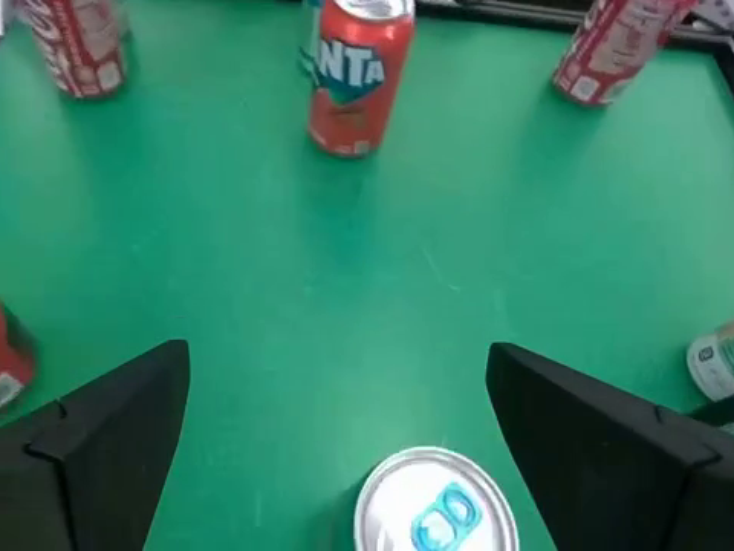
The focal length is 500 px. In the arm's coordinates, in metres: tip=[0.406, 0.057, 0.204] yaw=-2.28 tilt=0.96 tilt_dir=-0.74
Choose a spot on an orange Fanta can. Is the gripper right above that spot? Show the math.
Orange Fanta can: pixel (354, 69)
Going straight down, the gripper lands at: (297, 514)
Offset right in the image ≈ 0.031 m
Offset up in the image ≈ 0.261 m
Image right, in the arm's axes = (cos(yaw), sin(yaw)) = (cos(-2.28), sin(-2.28)) = (-0.651, -0.759)
Image up, in the arm's axes = (-sin(yaw), cos(yaw)) = (0.759, -0.651)
Move = offset right × image right + offset up × image up = 0.031 × (-0.651, -0.759) + 0.261 × (0.759, -0.651) = (0.178, -0.193) m
Target = tip + move = (0.406, 0.057) + (0.178, -0.193) = (0.584, -0.136) m
Length of the move = √(0.178² + (-0.193)²) = 0.263 m
Lined up (within 0.02 m)? 0.263 ≥ 0.02, so no
